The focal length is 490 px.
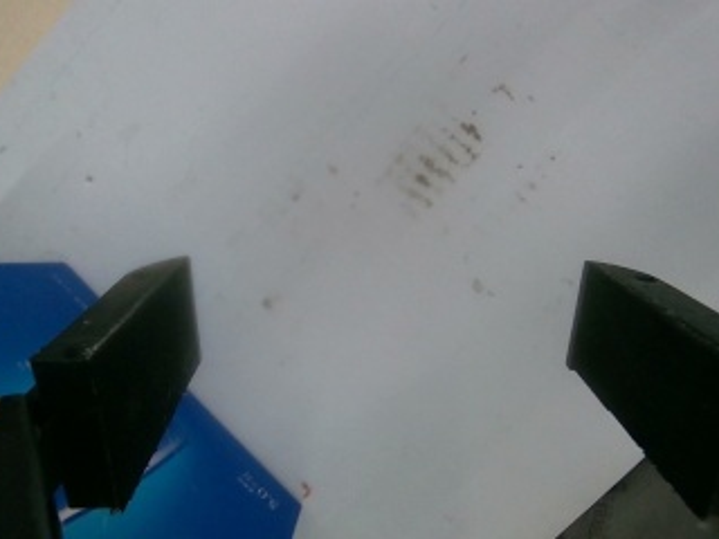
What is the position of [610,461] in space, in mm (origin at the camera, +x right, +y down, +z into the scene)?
(169, 130, 337)

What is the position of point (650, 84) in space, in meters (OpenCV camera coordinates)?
(0.187, -0.120, 0.322)

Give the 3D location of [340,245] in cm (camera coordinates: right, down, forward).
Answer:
(-1.4, -1.6, 33.4)

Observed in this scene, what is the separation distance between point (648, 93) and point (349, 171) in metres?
0.20

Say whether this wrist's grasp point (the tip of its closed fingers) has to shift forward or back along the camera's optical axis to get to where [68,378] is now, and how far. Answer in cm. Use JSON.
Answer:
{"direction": "back", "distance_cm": 5.0}

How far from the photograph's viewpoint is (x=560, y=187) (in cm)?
32.7

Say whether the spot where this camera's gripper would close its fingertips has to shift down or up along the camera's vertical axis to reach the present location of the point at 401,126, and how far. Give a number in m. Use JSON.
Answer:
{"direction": "up", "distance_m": 0.103}

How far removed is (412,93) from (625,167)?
0.484 feet

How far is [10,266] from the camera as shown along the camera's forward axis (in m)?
0.28

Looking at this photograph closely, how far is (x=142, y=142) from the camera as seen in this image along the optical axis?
334 mm

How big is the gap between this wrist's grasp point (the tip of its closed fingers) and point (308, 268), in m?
0.23

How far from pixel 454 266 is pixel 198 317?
0.18 m

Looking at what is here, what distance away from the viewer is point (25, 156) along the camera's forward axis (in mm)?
337

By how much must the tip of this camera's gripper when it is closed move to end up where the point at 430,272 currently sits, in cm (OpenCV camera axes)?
(4.3, -0.5, 21.9)

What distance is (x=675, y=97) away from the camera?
1.058ft

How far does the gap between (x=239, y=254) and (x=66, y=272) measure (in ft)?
0.40

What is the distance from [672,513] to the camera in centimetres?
43.8

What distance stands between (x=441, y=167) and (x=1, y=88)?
317 mm

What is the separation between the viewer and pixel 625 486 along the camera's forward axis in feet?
1.46

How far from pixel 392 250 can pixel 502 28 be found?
0.532 ft

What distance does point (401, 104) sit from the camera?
327mm

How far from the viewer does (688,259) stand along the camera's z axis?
0.33 meters
